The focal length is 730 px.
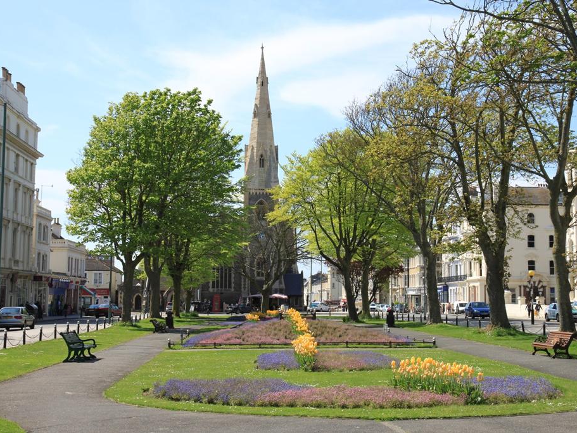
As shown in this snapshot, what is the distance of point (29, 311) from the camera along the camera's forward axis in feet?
206

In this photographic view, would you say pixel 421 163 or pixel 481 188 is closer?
pixel 481 188

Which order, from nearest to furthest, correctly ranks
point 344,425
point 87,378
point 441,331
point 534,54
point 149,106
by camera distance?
point 344,425 → point 87,378 → point 534,54 → point 441,331 → point 149,106

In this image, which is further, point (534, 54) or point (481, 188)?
point (481, 188)

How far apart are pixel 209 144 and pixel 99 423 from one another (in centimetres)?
3735

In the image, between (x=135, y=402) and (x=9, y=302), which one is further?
(x=9, y=302)

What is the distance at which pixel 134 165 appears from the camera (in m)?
45.0

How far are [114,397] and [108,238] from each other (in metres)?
31.0

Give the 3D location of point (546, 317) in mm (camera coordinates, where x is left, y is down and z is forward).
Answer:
(-19443, 7625, 54914)

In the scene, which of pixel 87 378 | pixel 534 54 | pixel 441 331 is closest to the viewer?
pixel 87 378

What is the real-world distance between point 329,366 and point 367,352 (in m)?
5.51

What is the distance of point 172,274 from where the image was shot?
62685mm

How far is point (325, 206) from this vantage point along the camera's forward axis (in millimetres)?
54272

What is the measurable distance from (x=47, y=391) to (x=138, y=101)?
1320 inches

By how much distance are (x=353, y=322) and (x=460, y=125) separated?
21.1m

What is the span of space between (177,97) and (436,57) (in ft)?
73.8

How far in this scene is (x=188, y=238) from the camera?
49502 mm

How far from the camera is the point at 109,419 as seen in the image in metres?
12.7

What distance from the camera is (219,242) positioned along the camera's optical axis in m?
52.8

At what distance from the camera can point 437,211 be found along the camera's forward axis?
133 ft

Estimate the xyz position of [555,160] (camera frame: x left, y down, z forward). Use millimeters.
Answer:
(-10311, -2175, 28150)

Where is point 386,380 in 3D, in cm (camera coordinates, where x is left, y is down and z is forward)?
(-237, 397, 1779)

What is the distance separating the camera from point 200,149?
48015 mm
